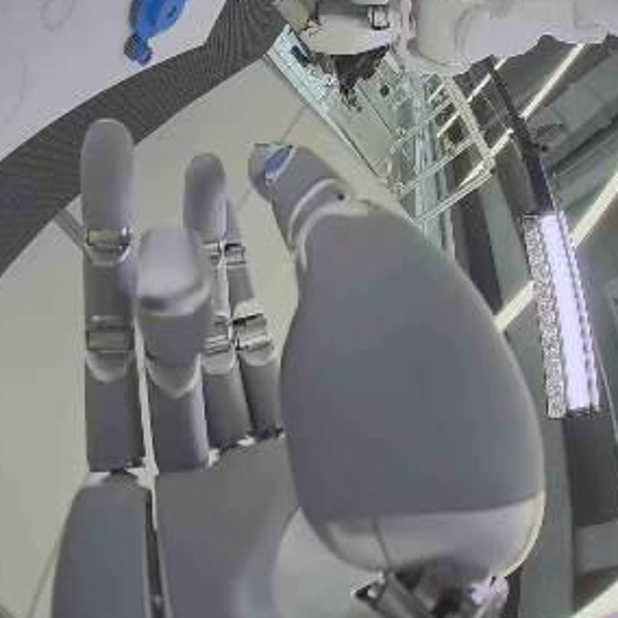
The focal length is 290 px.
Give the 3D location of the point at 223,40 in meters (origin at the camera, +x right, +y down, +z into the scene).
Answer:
(-0.143, -0.350, 0.388)

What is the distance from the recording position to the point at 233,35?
41.4 centimetres

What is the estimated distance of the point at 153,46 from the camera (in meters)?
0.24

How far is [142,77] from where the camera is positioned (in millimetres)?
266

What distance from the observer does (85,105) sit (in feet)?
0.67

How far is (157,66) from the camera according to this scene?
280 mm

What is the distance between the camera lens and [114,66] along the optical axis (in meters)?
0.20

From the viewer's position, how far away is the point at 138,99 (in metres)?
0.29

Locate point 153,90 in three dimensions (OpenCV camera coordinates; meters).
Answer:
(-0.211, -0.230, 0.316)

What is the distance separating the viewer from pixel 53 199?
0.819 feet

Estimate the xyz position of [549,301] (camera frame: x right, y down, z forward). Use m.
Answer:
(0.526, 0.002, 0.522)

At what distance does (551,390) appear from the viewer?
1.610 feet
